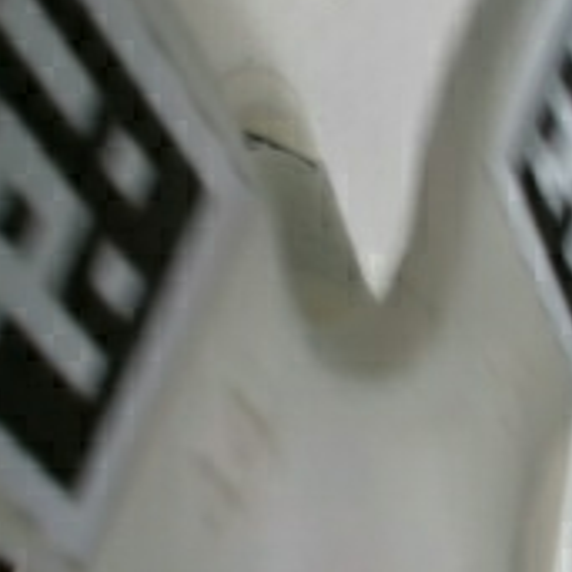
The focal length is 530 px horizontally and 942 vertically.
> Is the camera more than 3.2 inches away from the surface at (536, 560)?
Yes.
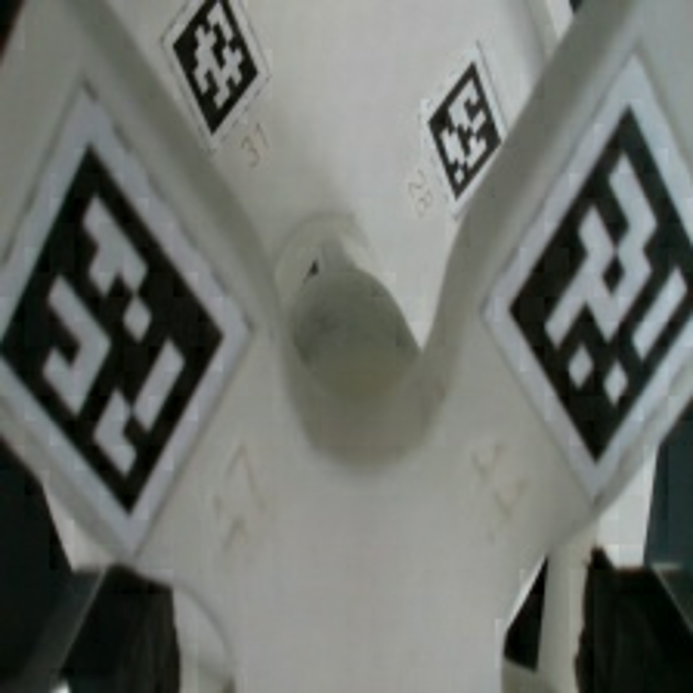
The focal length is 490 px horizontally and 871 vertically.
> Is the camera more than 10 inches away from the surface at (286, 41)?
No.
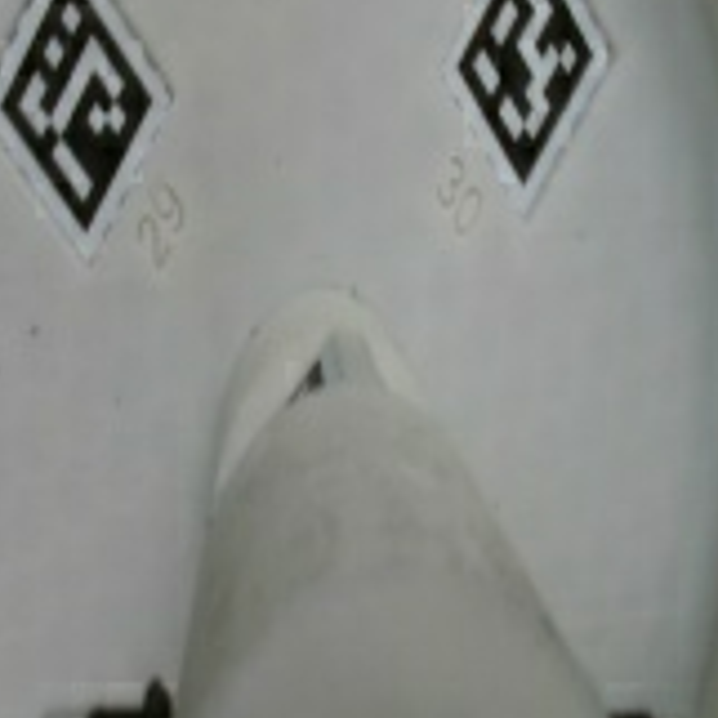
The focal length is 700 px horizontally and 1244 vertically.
> Is the camera more than 10 inches away from the surface at (167, 336)?
No.
